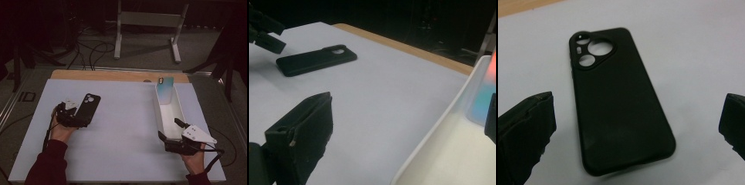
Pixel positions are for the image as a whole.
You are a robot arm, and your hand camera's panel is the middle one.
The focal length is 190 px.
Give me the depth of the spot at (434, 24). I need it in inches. 80.4 in.
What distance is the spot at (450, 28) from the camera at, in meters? 1.836 m.
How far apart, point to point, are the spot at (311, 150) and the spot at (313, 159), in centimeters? 0.4 cm.
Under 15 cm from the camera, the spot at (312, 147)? Yep.
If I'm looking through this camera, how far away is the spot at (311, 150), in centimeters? 7.7 cm.
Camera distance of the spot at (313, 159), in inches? 3.1 in.
